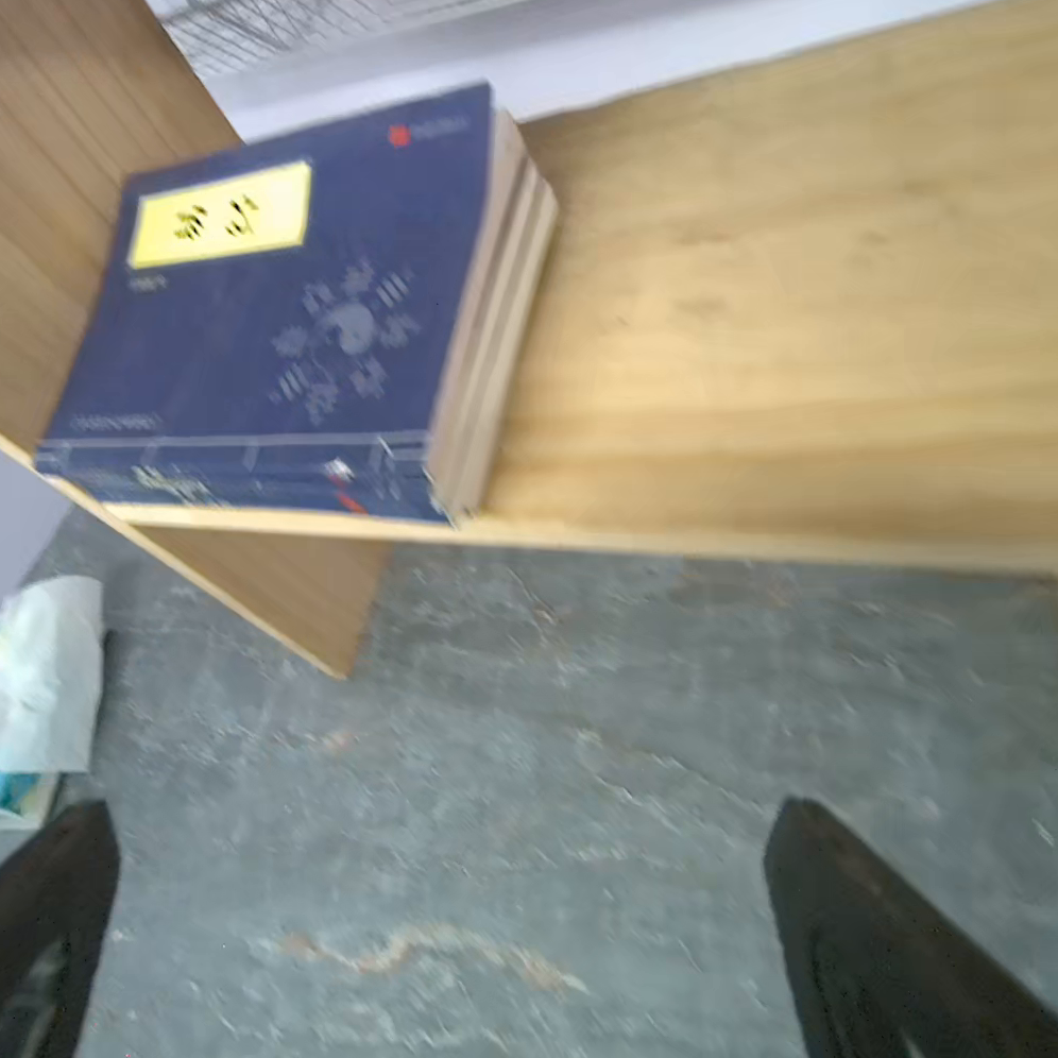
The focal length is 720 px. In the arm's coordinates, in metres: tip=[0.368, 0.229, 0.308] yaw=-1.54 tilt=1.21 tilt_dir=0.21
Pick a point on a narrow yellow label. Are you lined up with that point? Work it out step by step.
Narrow yellow label: pixel (248, 214)
Going straight down, the gripper lands at: (726, 998)
Error right in the image: about -0.090 m
Error up in the image: about 0.223 m
Image right, in the arm's axes = (cos(yaw), sin(yaw)) = (cos(-1.54), sin(-1.54)) = (0.031, -1.000)
Image up, in the arm's axes = (-sin(yaw), cos(yaw)) = (1.000, 0.031)
Move = error right * image right + error up * image up = -0.090 * (0.031, -1.000) + 0.223 * (1.000, 0.031) = (0.220, 0.097) m
Goal = tip + move = (0.368, 0.229) + (0.220, 0.097) = (0.588, 0.326) m
Distance to move = sqrt(0.220^2 + 0.097^2) = 0.240 m
Lined up (within 0.02 m)? 0.240 >= 0.02, so no
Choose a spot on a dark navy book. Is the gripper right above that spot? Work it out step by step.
Dark navy book: pixel (254, 382)
Going straight down, the gripper lands at: (726, 998)
Error right in the image: about -0.086 m
Error up in the image: about 0.150 m
Image right, in the arm's axes = (cos(yaw), sin(yaw)) = (cos(-1.54), sin(-1.54)) = (0.031, -1.000)
Image up, in the arm's axes = (-sin(yaw), cos(yaw)) = (1.000, 0.031)
Move = error right * image right + error up * image up = -0.086 * (0.031, -1.000) + 0.150 * (1.000, 0.031) = (0.147, 0.091) m
Goal = tip + move = (0.368, 0.229) + (0.147, 0.091) = (0.515, 0.320) m
Distance to move = sqrt(0.147^2 + 0.091^2) = 0.173 m
Lined up (within 0.02 m)? 0.173 >= 0.02, so no
